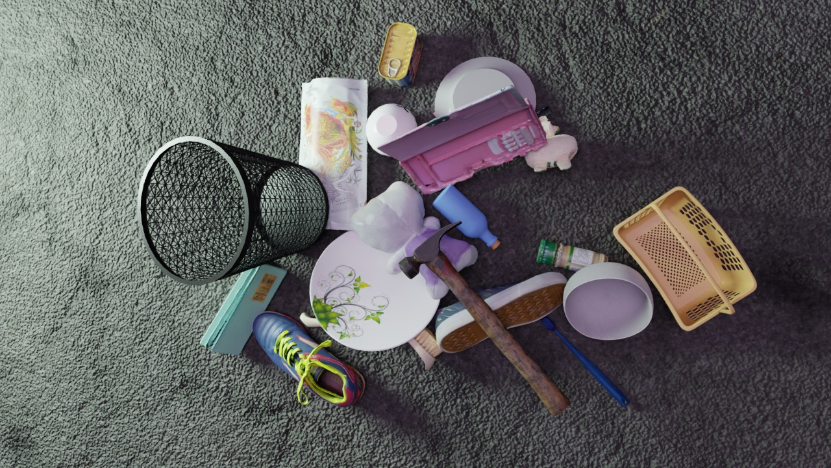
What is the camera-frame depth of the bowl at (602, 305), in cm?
93.4
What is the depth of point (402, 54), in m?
1.021
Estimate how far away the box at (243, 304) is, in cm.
108.4
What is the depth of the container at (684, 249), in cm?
88.0
